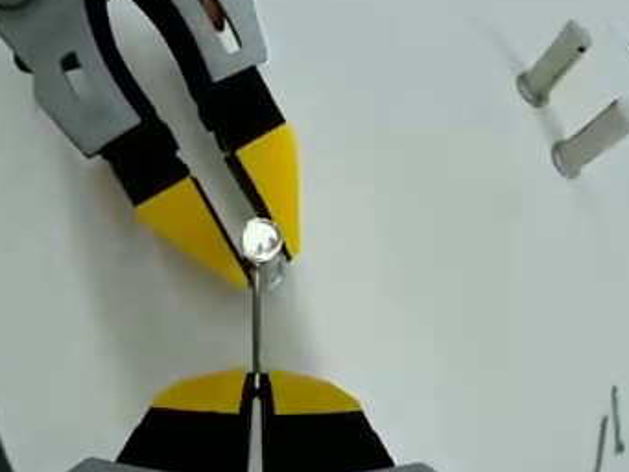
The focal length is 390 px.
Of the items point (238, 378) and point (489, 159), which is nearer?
point (238, 378)

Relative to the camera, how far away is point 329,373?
17.0 cm

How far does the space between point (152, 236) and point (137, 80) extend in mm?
97

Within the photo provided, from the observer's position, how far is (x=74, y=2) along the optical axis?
8.9 cm

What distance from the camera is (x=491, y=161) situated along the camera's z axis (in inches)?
8.14

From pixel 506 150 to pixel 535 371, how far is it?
0.413ft

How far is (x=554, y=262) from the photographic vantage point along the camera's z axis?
0.644 feet

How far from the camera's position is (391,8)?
230 mm

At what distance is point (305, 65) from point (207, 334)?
0.508 ft

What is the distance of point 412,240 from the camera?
0.19 meters

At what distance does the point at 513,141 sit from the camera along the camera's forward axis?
212mm

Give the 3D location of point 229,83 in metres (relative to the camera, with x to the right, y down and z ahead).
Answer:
(-0.026, -0.049, 0.117)

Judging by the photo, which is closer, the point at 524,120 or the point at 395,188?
the point at 395,188

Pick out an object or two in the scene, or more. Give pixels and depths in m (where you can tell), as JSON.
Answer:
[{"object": "upright metal pin", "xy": [262, 246], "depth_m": 0.119}, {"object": "thin cotter pin", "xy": [255, 314]}]

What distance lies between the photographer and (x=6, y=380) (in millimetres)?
148

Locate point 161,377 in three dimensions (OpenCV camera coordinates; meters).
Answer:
(-0.067, 0.066, 0.161)

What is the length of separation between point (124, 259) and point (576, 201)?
0.864ft

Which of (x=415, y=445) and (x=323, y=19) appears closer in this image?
(x=415, y=445)
